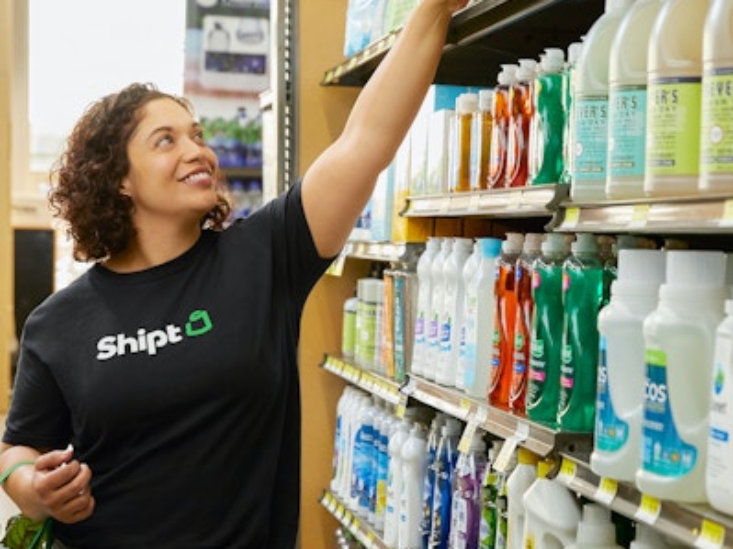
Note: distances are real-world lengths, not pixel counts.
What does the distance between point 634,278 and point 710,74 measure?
384 millimetres

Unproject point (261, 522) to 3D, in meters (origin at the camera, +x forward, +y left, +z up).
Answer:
(2.66, 0.21, -0.51)

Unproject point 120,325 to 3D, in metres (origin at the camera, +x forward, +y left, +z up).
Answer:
(2.66, 0.50, -0.10)

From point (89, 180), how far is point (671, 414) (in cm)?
144

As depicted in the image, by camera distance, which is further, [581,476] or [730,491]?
[581,476]

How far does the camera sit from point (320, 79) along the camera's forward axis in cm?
462

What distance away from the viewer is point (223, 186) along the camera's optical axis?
10.7 ft

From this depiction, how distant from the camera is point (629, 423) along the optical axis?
6.71ft

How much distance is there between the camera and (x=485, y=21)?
10.2 ft

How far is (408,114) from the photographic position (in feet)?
8.74

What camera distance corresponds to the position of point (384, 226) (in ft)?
12.7

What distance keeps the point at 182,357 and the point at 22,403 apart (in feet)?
1.40

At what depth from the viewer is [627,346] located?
205 cm

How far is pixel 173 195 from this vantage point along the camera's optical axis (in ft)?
8.94

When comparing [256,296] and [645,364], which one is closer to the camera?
[645,364]

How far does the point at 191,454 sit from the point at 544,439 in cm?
73

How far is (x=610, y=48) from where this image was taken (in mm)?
2157

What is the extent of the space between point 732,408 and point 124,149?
154cm

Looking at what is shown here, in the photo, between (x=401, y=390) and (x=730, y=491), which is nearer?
(x=730, y=491)

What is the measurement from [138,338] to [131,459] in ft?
0.81

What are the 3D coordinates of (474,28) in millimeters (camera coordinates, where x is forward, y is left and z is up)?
(3185, -263, 598)

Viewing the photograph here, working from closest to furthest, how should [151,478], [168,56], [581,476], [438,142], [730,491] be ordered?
[730,491] → [581,476] → [151,478] → [438,142] → [168,56]

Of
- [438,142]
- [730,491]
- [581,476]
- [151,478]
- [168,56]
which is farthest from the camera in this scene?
[168,56]
